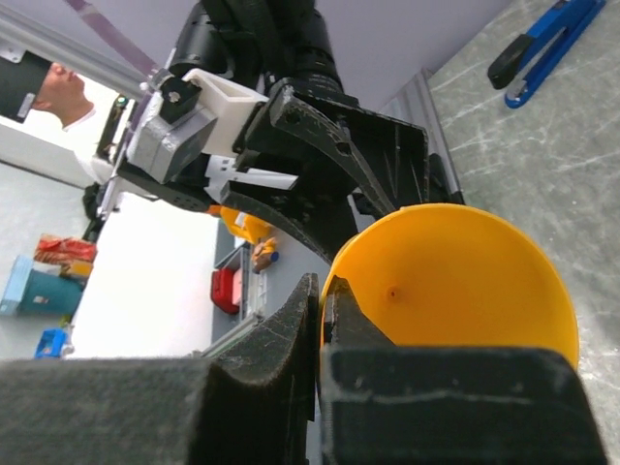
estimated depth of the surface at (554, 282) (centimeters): 12
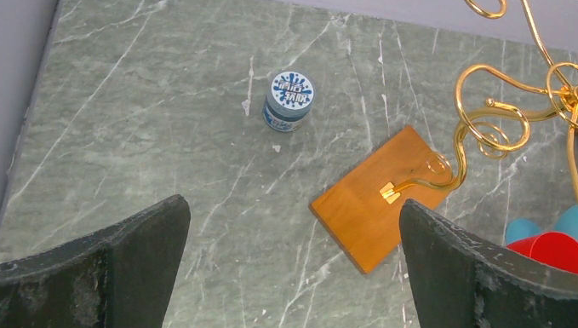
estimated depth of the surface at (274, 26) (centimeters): 60
